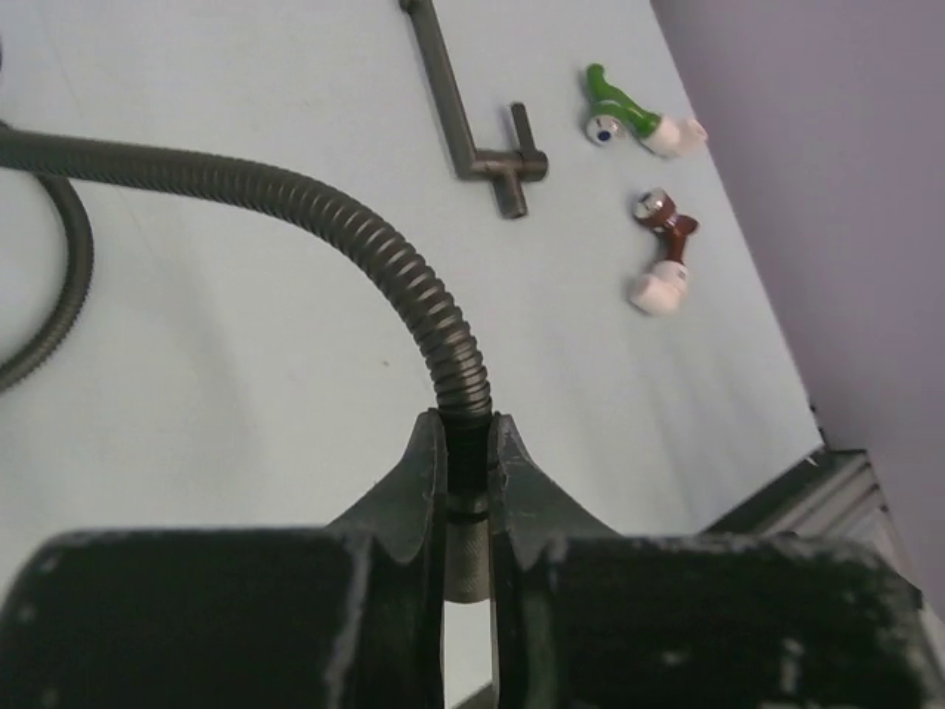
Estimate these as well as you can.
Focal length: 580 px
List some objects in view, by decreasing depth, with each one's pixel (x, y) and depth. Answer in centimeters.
1. green and white figurine: [614, 112]; 60.5 cm
2. brown and white figurine: [660, 291]; 56.9 cm

